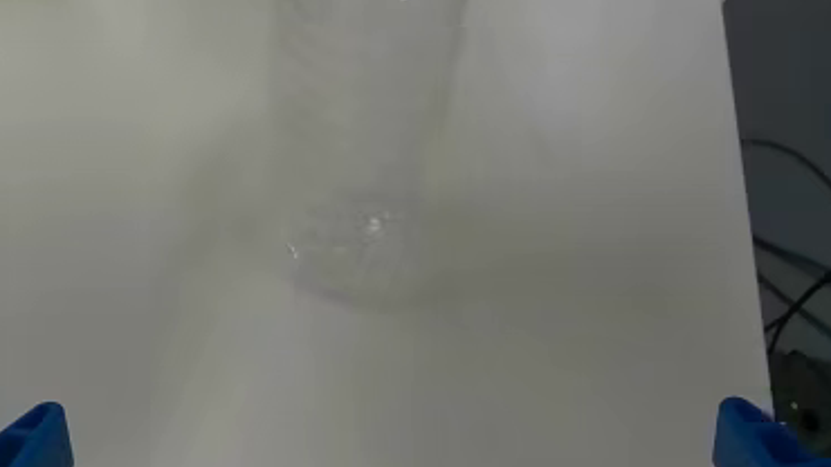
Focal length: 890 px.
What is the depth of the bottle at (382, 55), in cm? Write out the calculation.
Physical span ≈ 6.2 cm
Edges: (275, 50), (457, 60)
Span in pixels = √((457 - 275)² + (60 - 50)²) = 182 px
Distance = focal length × physical span / span in pixels = 890 × 6.2 / 182 = 30.3 cm
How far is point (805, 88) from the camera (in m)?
1.680
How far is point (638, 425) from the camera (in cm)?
36.7
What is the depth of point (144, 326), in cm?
37.3
